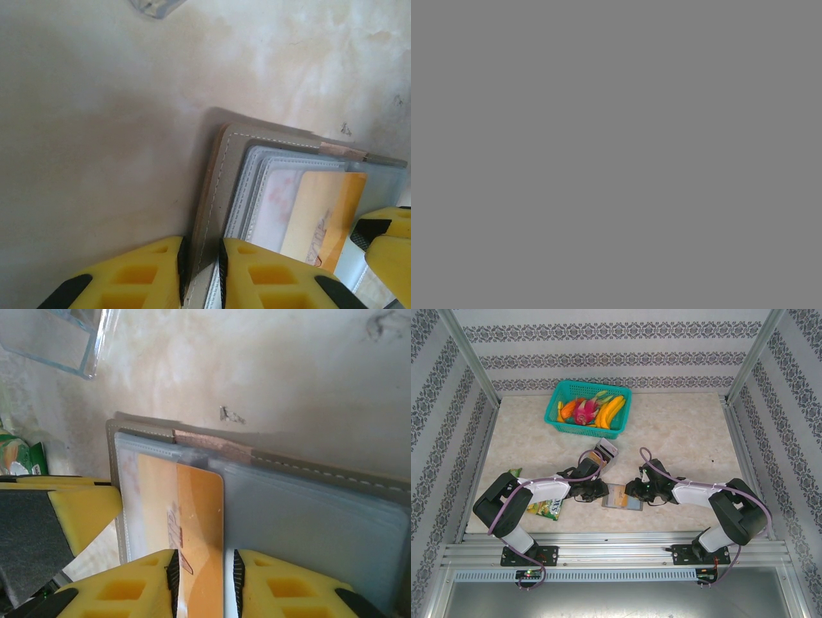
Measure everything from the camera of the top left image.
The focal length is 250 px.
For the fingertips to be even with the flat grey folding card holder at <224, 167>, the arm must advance 0.8 centimetres.
